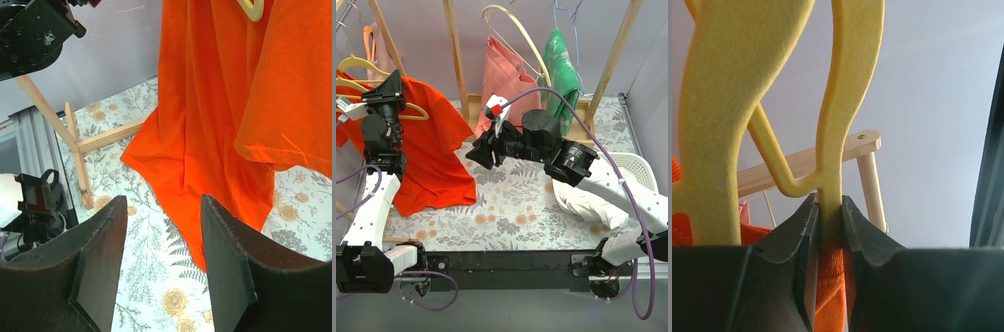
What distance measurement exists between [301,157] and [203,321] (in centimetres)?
29.9

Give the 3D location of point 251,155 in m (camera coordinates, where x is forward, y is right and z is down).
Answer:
(0.318, 0.091, -0.011)

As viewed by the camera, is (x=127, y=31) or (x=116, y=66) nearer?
(x=127, y=31)

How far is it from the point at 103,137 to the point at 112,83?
192 mm

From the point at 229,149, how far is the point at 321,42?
0.939 ft

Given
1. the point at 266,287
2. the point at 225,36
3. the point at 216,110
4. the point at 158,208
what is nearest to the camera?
the point at 266,287

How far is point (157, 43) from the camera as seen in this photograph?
0.702 meters

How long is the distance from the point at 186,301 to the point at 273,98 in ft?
1.131

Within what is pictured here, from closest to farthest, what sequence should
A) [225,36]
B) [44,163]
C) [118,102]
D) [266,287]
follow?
[266,287], [225,36], [44,163], [118,102]

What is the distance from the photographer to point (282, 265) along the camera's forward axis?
0.064 metres

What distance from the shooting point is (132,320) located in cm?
46.5

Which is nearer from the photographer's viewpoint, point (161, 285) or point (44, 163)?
point (161, 285)

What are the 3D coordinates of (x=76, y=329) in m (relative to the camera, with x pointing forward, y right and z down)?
(0.071, -0.022, 0.039)

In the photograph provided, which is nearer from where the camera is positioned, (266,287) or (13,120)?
(266,287)

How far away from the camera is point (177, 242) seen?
51.3 centimetres

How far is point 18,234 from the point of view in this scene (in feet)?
1.704

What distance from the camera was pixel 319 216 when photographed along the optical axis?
19.57 inches

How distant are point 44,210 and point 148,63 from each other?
45.0 centimetres

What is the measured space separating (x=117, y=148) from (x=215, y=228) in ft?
1.777

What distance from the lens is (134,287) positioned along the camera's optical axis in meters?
0.489

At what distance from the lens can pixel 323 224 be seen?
490 millimetres

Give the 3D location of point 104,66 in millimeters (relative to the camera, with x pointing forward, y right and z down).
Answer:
(695, -143, -234)

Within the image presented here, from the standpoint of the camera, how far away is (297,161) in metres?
0.298
